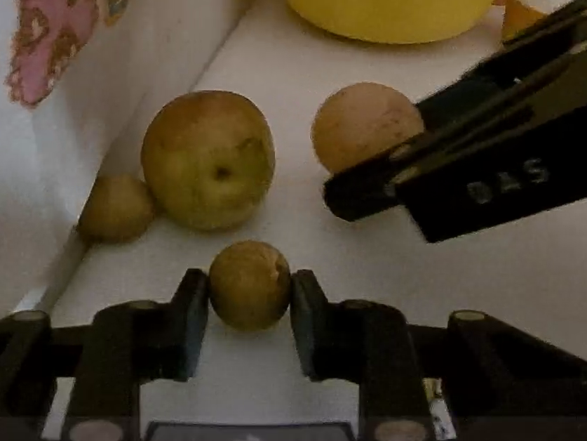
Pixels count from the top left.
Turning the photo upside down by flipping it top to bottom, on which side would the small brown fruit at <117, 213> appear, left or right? Left.
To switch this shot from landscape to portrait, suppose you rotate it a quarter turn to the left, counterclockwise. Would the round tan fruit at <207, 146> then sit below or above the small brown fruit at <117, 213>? Above.
